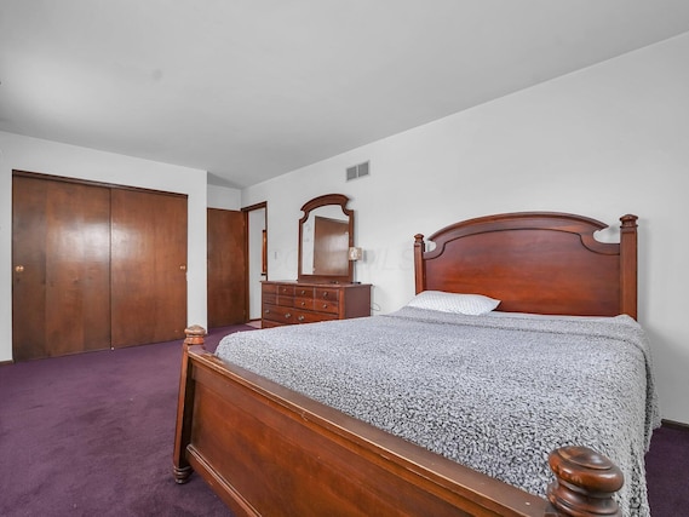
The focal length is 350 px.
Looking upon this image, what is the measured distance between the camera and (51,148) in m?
3.84

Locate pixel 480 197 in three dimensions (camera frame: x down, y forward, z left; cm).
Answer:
(-52, 303, -117)

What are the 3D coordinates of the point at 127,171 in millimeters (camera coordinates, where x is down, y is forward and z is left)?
(-1101, 4355, 2732)

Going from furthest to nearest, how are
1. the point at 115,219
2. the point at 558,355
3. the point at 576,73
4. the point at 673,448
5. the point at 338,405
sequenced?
the point at 115,219 > the point at 576,73 > the point at 673,448 > the point at 558,355 > the point at 338,405

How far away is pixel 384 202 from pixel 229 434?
9.39ft

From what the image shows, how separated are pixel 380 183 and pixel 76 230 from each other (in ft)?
11.6

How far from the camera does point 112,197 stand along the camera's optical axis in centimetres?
422

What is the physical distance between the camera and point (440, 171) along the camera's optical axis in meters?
3.32

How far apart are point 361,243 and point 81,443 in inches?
116

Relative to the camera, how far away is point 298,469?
1061 mm

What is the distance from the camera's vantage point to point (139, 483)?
1.63 m

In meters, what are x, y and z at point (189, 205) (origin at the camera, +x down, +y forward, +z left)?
(-0.75, 4.88, 2.18)

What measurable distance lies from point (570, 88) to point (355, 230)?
2.34m

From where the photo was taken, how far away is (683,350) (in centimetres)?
218

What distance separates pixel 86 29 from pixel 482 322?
117 inches

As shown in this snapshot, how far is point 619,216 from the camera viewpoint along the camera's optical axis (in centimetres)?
239

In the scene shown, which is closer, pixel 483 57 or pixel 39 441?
pixel 39 441

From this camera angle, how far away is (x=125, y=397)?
267cm

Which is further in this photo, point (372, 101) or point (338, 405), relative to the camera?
point (372, 101)

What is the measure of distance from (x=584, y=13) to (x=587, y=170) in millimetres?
987

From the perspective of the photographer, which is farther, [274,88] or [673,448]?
[274,88]

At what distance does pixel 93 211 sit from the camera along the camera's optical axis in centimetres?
409

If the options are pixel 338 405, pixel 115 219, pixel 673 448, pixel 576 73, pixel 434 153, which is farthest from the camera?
pixel 115 219
